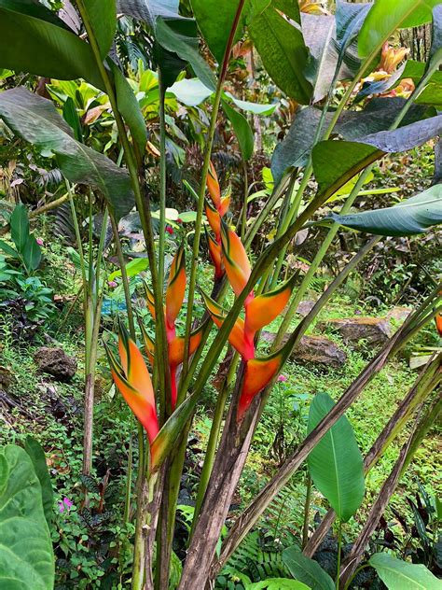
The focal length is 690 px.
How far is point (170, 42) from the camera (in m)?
1.065
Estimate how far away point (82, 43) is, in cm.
101.7
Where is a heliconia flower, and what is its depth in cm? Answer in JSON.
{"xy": [170, 319], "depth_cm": 112.1}
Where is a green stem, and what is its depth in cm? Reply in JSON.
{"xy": [160, 183], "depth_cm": 112.6}
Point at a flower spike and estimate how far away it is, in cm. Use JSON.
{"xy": [135, 384], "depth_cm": 103.1}
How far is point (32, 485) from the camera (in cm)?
95.2
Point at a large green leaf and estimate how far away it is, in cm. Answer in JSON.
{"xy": [344, 126], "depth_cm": 127.9}
